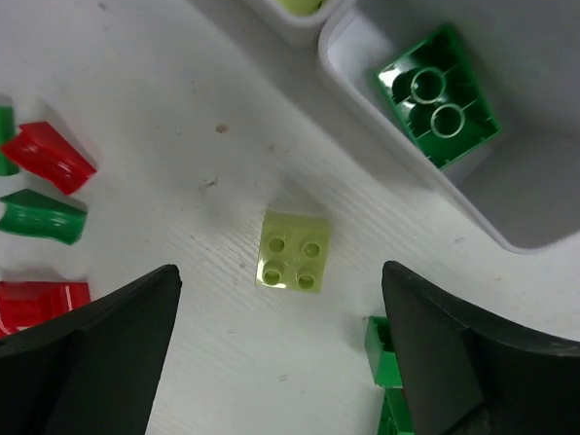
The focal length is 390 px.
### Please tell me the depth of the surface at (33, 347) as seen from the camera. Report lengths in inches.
2.8 in

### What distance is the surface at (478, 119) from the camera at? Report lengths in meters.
0.152 m

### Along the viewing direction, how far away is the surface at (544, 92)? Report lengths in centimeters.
12.8 cm

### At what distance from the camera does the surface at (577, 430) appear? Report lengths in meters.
0.051 m

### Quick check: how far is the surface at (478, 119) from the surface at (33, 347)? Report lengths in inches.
6.3 in

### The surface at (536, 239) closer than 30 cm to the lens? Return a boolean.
true

